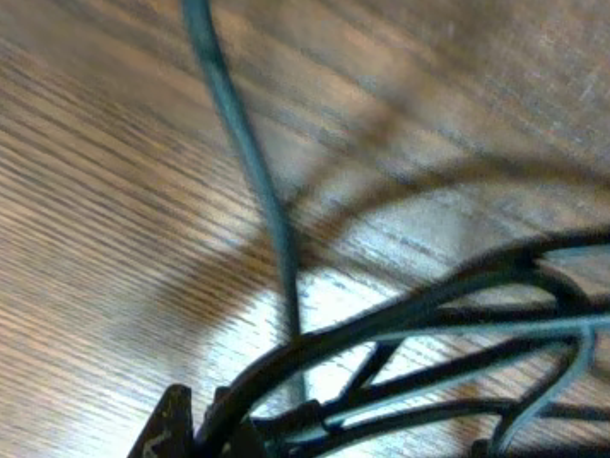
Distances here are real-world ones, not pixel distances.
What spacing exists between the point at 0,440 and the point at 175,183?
0.081 m

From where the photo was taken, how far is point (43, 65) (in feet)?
0.269

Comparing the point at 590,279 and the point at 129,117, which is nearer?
the point at 129,117

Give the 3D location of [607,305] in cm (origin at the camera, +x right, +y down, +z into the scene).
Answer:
(6.3, 1.6, 12.9)

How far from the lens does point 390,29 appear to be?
0.090m

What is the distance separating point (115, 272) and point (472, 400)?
0.090m

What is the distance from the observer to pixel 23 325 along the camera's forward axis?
10.7 cm

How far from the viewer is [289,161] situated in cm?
9.8

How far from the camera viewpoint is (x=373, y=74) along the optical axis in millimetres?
93

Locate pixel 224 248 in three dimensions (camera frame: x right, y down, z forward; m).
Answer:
(-0.016, 0.004, 0.106)

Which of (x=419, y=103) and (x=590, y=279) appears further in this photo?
(x=590, y=279)

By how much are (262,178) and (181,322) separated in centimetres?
3.6

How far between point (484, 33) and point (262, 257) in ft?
0.176

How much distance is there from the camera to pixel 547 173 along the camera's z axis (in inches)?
4.30

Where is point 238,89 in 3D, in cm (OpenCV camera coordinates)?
(-1.1, -2.3, 9.0)

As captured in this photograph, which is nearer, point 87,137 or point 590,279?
point 87,137

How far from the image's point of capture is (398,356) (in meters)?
0.128

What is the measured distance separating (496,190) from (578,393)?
65mm

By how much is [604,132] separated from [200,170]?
0.071 m

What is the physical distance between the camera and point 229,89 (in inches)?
3.52

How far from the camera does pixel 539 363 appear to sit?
0.137 m
